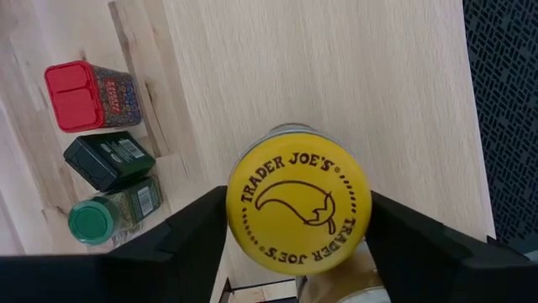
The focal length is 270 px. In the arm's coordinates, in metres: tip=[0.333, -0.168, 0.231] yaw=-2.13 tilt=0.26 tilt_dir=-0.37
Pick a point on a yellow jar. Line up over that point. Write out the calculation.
Yellow jar: at (298, 199)
Going straight down, the gripper lands at: (296, 200)
Gap right in the image: about -0.001 m
Gap up in the image: about 0.007 m
Image right, in the arm's axes = (cos(yaw), sin(yaw)) = (cos(-2.13), sin(-2.13)) = (-0.531, -0.848)
Image up, in the arm's axes = (-sin(yaw), cos(yaw)) = (0.848, -0.531)
Move = gap right * image right + gap up * image up = -0.001 * (-0.531, -0.848) + 0.007 * (0.848, -0.531) = (0.006, -0.003) m
New position = tip + move = (0.333, -0.168) + (0.006, -0.003) = (0.339, -0.171) m
Distance to move = sqrt(0.006^2 + (-0.003)^2) = 0.007 m
Lined up already (within 0.02 m)? 0.007 < 0.02, so yes
